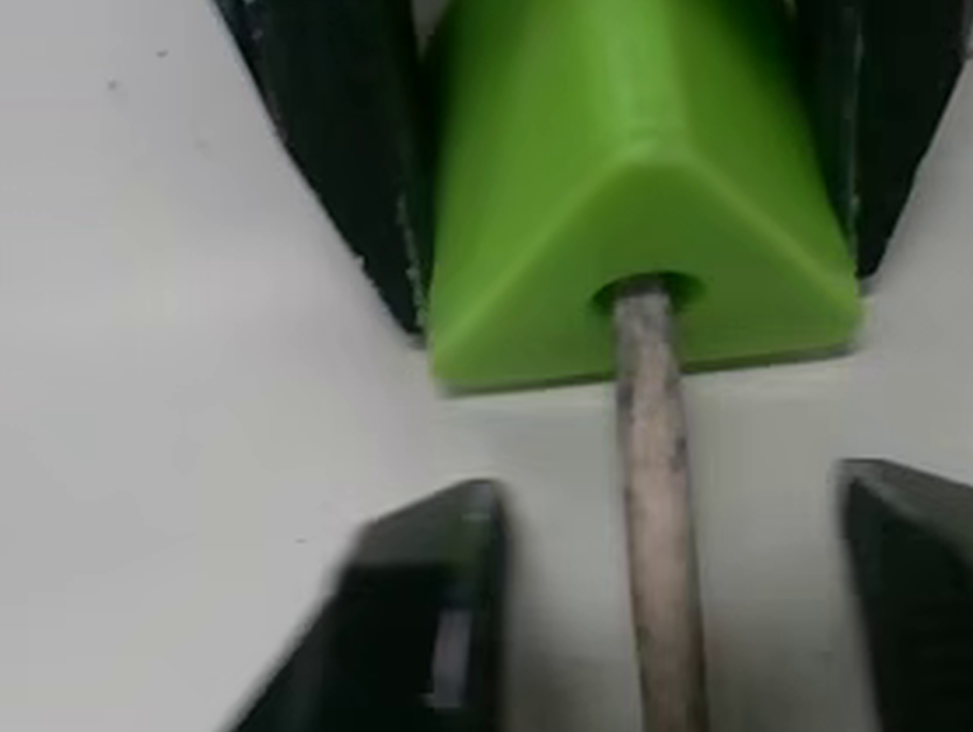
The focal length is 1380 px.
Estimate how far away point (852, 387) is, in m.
0.104
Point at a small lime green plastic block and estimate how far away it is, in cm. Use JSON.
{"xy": [610, 61], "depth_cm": 8.7}
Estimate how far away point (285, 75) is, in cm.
9.0
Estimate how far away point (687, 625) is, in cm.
9.4
